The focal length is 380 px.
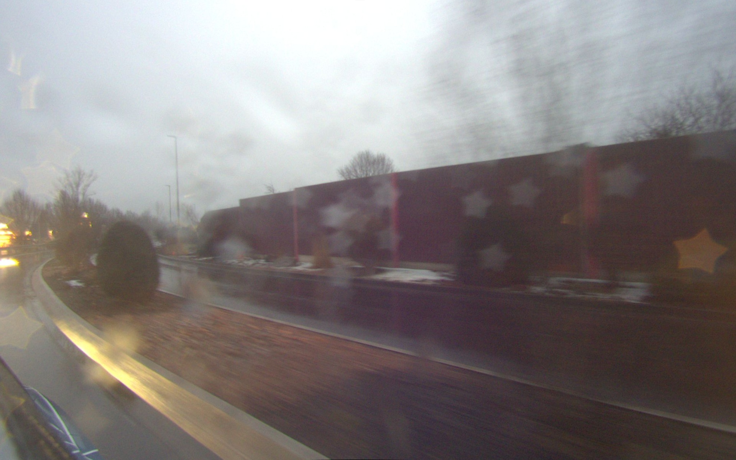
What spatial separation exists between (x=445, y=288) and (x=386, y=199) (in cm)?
503

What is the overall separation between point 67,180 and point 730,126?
17025 millimetres

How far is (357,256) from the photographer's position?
1237 centimetres

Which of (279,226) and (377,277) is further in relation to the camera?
(279,226)

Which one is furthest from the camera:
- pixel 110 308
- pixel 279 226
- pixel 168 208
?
pixel 168 208

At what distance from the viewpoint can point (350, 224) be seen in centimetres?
1240

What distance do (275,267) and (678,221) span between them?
1426 cm

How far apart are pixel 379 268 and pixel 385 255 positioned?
55 centimetres

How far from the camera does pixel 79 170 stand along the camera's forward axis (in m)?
13.4

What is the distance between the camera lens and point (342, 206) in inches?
595

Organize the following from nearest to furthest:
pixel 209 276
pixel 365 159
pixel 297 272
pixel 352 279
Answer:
pixel 352 279
pixel 297 272
pixel 209 276
pixel 365 159

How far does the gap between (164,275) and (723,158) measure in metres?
8.24

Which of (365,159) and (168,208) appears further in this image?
(365,159)

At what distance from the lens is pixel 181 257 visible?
24.8 metres

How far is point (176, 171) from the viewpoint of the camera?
1020 inches

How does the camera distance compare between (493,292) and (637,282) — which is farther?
(493,292)

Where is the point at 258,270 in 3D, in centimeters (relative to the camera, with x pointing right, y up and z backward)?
(-406, -160, -1492)

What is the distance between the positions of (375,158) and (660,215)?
193 ft

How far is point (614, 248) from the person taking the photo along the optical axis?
1.89 m

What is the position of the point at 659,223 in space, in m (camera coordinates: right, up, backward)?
(1.56, 0.03, -2.00)

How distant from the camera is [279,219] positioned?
18.5m

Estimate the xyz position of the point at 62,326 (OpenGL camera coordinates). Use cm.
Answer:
(-1026, -325, -1309)

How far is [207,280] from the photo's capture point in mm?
22179
